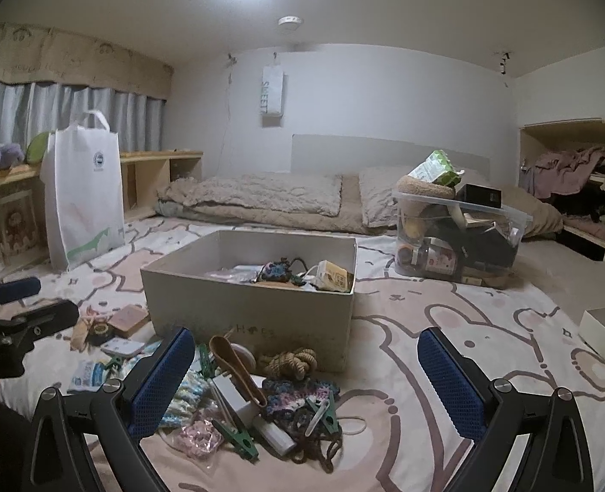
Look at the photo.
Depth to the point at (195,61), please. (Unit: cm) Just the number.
129.3
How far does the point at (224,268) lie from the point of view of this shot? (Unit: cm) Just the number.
58.6
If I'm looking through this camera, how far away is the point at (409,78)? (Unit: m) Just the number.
1.156
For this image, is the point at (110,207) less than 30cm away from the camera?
nope
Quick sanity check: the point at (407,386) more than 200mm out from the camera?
yep
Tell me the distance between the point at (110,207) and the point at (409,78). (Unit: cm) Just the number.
150.8
